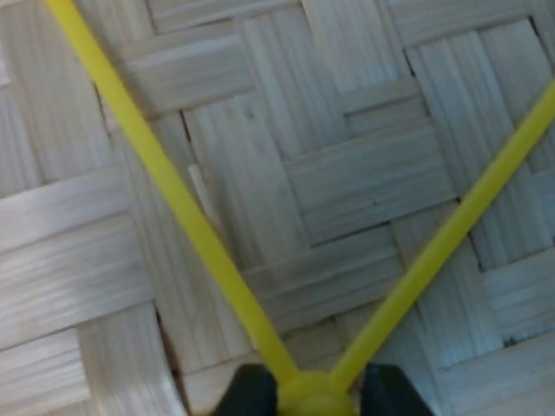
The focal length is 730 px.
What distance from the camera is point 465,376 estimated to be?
12.4cm

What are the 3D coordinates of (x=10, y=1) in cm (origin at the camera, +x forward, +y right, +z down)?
(13.0, -4.6, -3.5)

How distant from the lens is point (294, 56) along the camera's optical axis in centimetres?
12.9

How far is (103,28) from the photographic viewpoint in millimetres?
129

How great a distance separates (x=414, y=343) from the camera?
125 millimetres

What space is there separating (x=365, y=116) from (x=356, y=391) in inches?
1.85

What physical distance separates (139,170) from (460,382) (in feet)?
0.215

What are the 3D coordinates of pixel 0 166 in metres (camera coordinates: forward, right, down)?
(0.125, -0.046, -0.007)

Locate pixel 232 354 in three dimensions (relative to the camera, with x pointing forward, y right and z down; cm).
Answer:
(12.0, -0.7, 2.4)

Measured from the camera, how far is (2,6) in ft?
0.425

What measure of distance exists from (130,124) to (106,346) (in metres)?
0.037

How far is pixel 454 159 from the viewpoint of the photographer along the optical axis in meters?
0.128

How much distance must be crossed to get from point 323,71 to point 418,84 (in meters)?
0.017

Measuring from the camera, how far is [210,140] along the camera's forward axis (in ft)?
0.413

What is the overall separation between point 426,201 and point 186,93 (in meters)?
0.045

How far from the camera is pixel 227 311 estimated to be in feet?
0.393

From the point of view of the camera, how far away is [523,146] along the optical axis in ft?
0.430

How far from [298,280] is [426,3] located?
0.182 feet
